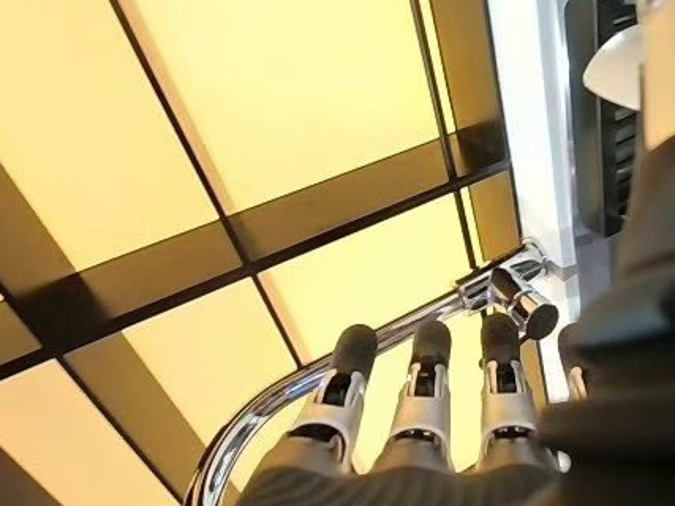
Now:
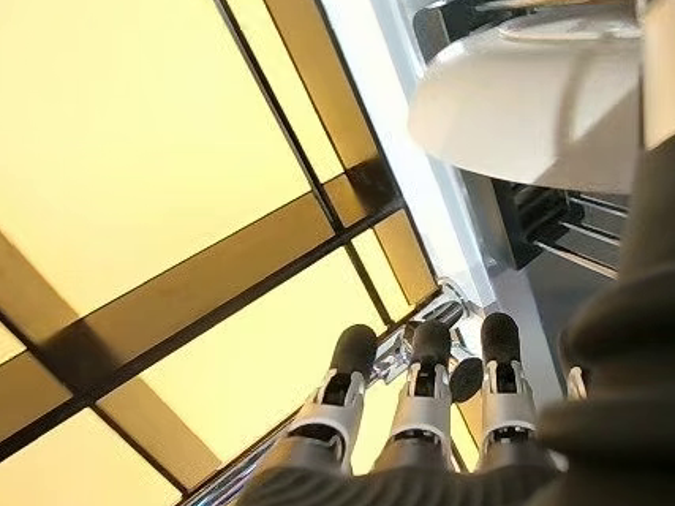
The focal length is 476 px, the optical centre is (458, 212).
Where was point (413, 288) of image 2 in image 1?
[495, 245]
